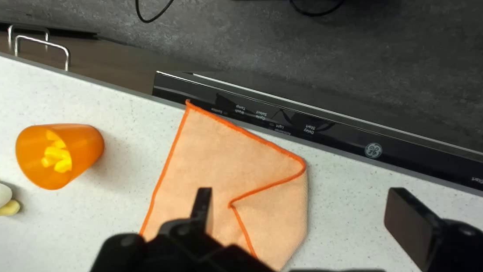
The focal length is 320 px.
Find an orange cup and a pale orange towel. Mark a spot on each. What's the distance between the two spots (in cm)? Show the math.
Orange cup: pixel (80, 136), depth ~ 39.7 cm
Pale orange towel: pixel (222, 159), depth ~ 40.2 cm
Offset in the image plane ~ 17.7 cm
Depth offset = 40.2 - 39.7 = 0.5 cm
Total distance = sqrt(offset in the image plane**2 + depth offset**2) = sqrt(17.7**2 + 0.5**2) = 17.7 cm
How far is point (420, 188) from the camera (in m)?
0.358
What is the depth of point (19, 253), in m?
0.548
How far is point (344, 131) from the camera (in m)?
0.417
